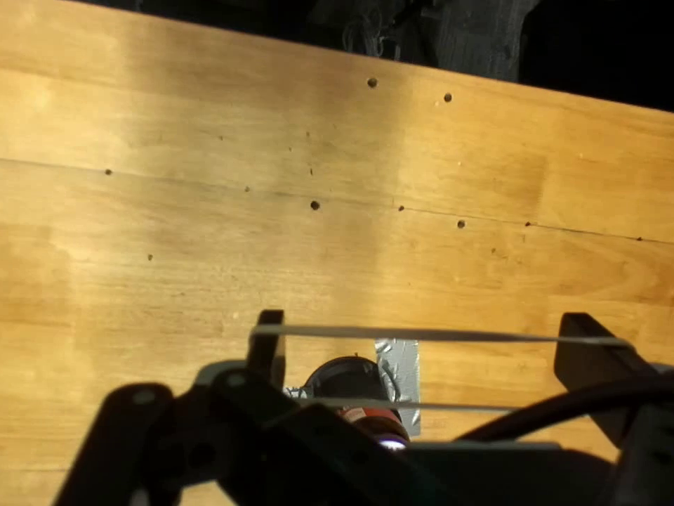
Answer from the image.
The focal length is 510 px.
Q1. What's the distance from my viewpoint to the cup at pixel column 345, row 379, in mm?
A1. 532 mm

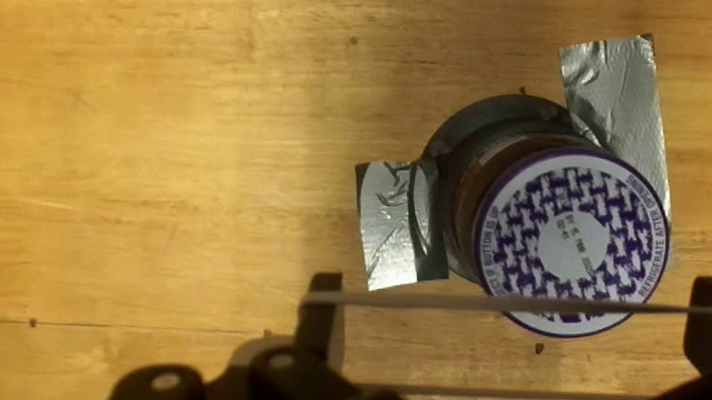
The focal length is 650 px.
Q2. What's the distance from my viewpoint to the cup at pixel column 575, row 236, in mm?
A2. 206 mm

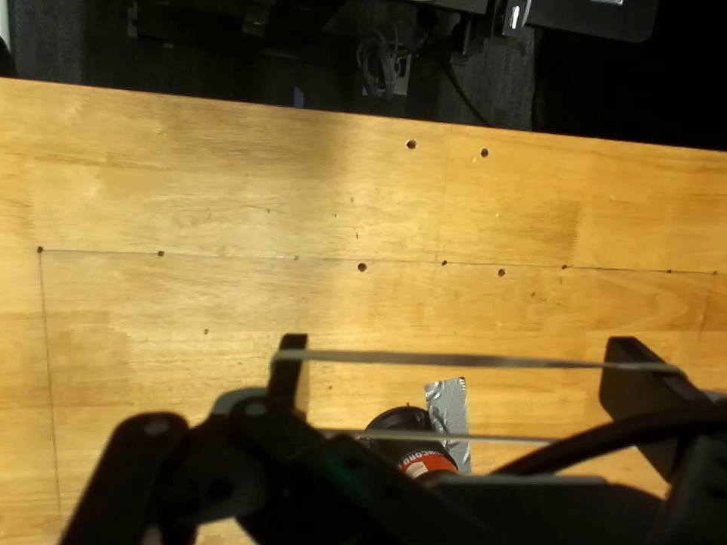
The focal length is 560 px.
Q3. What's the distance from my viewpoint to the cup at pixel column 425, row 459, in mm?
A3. 554 mm

